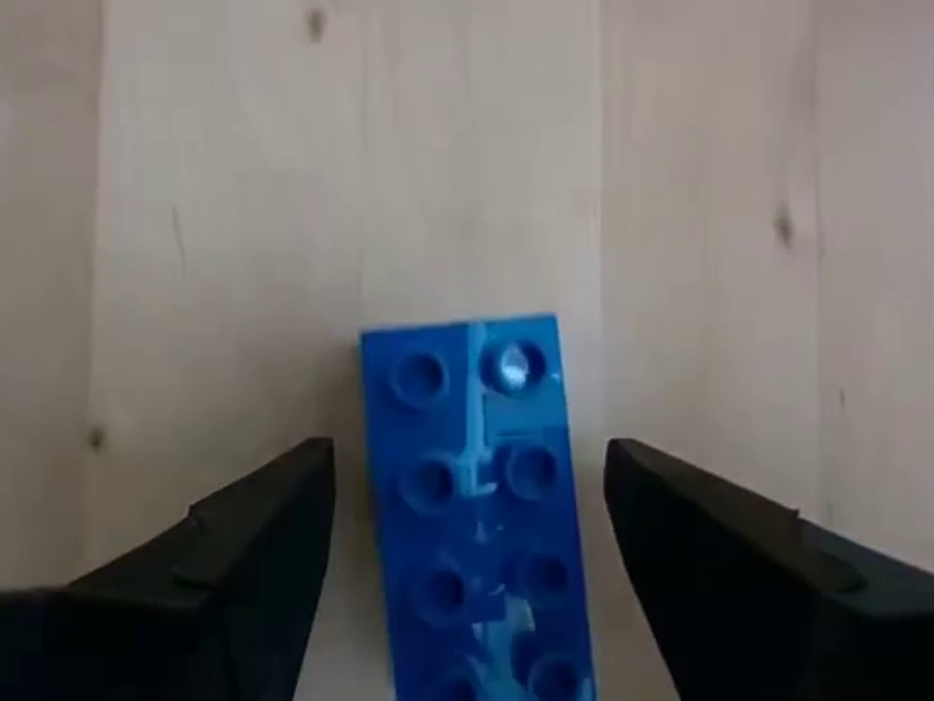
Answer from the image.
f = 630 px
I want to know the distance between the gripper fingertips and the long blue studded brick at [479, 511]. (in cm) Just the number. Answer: 1.9
